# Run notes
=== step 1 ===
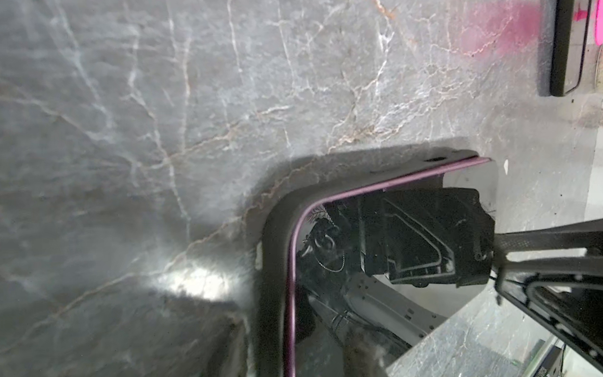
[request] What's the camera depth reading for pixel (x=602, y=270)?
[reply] Approximately 0.155 m.
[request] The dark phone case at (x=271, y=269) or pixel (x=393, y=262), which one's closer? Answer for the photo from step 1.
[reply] Going with the dark phone case at (x=271, y=269).
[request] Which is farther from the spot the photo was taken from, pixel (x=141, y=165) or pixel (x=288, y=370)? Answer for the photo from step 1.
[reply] I think pixel (x=288, y=370).
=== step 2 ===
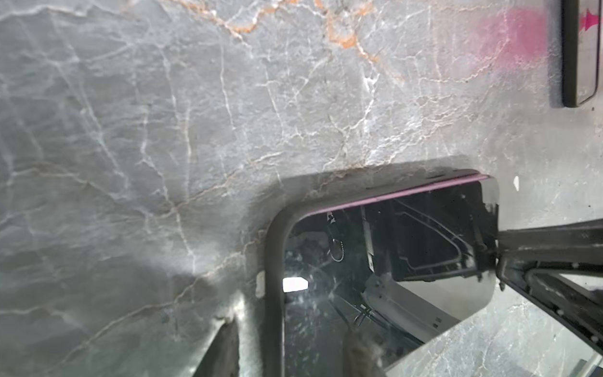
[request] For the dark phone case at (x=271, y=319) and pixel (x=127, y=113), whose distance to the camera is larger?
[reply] The dark phone case at (x=271, y=319) is further.
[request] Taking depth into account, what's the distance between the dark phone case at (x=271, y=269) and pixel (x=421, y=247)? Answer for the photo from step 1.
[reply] 0.076 m or so.
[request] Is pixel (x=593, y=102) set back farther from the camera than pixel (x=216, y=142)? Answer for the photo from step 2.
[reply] yes
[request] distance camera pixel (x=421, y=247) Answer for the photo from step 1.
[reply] About 0.145 m.
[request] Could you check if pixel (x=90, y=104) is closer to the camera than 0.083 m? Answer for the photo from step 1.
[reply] yes
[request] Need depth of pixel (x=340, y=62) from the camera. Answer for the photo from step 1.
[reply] That's 0.110 m.
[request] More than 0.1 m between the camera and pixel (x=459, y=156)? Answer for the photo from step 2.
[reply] yes
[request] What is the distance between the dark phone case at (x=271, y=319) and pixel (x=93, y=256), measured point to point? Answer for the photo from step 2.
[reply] I get 0.059 m.
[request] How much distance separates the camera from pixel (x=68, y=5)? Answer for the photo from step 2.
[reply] That's 0.072 m.
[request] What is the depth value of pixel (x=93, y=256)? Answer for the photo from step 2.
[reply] Close to 0.084 m.
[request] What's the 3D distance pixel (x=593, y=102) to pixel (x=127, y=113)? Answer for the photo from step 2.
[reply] 0.464 m
